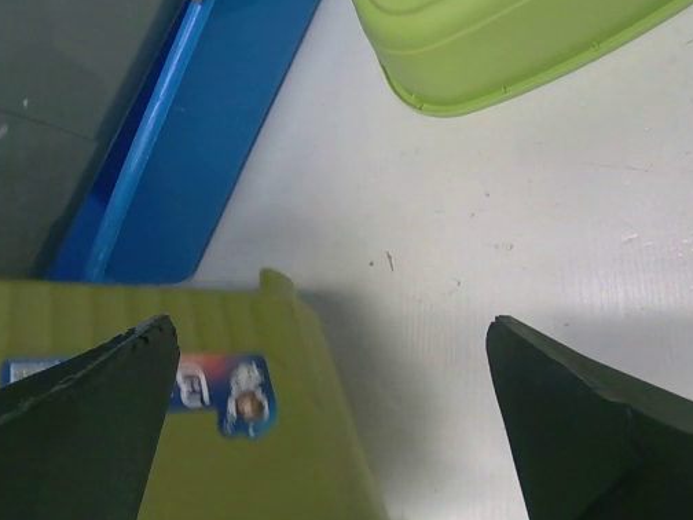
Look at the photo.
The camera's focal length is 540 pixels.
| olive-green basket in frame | yes |
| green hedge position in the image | not visible |
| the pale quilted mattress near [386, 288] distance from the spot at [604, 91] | not in frame |
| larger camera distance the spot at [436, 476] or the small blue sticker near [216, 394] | the spot at [436, 476] |
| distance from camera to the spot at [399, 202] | 40.3 centimetres |
